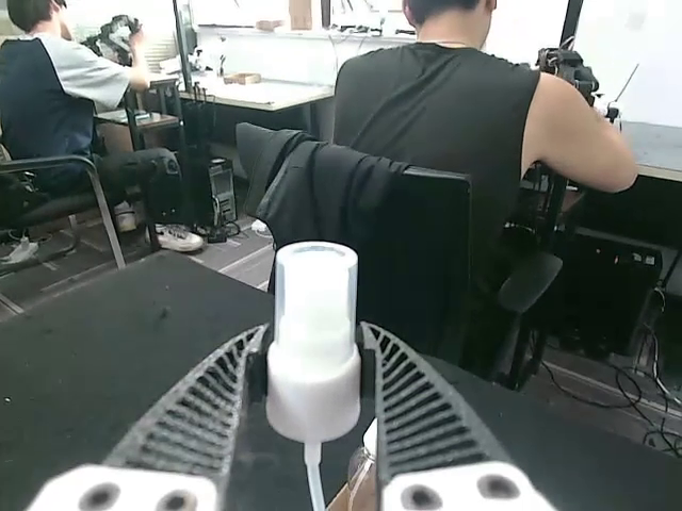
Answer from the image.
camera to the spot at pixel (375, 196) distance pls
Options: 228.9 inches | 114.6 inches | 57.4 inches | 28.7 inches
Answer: 28.7 inches
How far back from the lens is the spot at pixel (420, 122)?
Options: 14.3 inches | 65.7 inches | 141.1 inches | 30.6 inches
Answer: 30.6 inches
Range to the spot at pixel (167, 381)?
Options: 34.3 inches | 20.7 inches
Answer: 20.7 inches
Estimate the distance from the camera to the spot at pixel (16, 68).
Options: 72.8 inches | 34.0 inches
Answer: 72.8 inches
